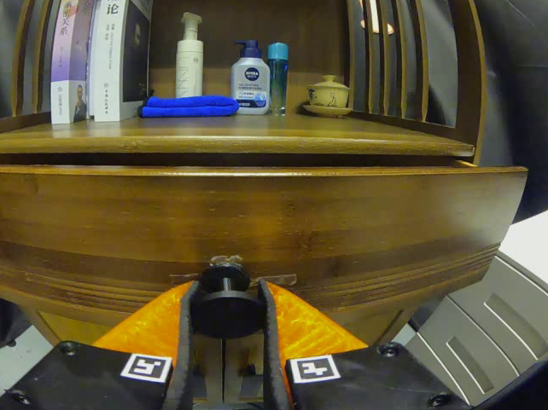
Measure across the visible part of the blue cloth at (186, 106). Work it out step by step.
Physical span ~ 13.1 cm
Opposite edges: (142, 107), (238, 105)
Span in pixels = sqrt((238 - 142)**2 + (107 - 105)**2) = 96 px
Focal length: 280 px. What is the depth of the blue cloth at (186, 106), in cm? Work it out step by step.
Distance from the camera = focal length * physical span / span in pixels = 280 * 13.1 / 96 = 38.2 cm
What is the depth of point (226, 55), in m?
0.502
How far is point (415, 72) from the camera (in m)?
0.318
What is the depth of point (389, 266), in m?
0.159
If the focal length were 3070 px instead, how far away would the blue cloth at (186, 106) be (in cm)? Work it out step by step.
Distance from the camera = focal length * physical span / span in pixels = 3070 * 13.1 / 96 = 418.9 cm
